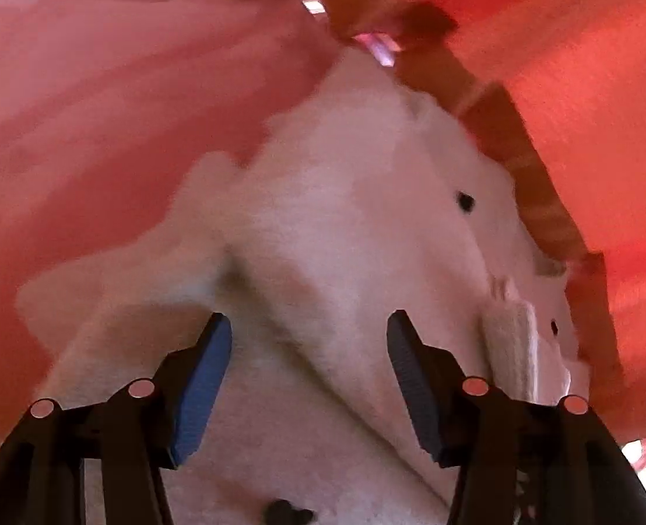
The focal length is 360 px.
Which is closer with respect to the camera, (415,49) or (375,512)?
(375,512)

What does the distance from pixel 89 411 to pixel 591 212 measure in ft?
1.35

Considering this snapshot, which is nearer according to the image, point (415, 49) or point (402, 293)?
point (402, 293)

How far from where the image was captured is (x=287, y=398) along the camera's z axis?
136 mm

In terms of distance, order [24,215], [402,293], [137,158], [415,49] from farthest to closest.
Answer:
[415,49], [402,293], [137,158], [24,215]

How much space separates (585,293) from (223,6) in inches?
19.83

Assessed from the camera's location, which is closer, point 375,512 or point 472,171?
point 375,512

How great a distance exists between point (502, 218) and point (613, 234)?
0.15 metres

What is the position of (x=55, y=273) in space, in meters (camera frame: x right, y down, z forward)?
(-0.089, 0.006, 0.096)

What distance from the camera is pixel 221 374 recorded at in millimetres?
106

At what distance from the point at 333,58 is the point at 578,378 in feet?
1.58

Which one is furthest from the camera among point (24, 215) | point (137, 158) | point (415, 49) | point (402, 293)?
point (415, 49)

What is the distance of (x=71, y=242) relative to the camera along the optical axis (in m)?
0.10

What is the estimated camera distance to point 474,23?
0.701 ft

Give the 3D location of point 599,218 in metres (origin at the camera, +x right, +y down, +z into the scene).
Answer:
(0.291, -0.038, 0.295)

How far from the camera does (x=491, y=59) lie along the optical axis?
0.741 ft

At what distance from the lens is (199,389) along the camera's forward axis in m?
0.09

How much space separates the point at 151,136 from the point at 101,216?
4.4 centimetres

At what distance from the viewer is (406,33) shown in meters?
0.25

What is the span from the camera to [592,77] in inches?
7.70

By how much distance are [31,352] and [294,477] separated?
0.11 m

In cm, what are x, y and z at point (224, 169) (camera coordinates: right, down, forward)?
(-4.5, -4.2, 15.5)

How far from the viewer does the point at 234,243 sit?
0.434 ft
